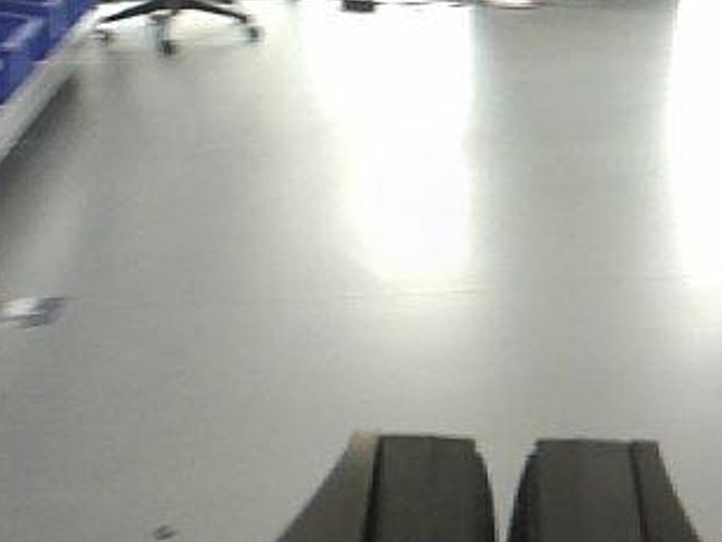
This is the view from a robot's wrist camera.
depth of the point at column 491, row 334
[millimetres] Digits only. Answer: 2135
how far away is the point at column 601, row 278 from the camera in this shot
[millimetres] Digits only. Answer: 2331
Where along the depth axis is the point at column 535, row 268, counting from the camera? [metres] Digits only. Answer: 2.390
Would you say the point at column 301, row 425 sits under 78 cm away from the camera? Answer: No
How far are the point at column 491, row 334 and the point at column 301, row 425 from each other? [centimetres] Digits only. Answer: 43.4
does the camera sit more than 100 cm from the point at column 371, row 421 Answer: Yes
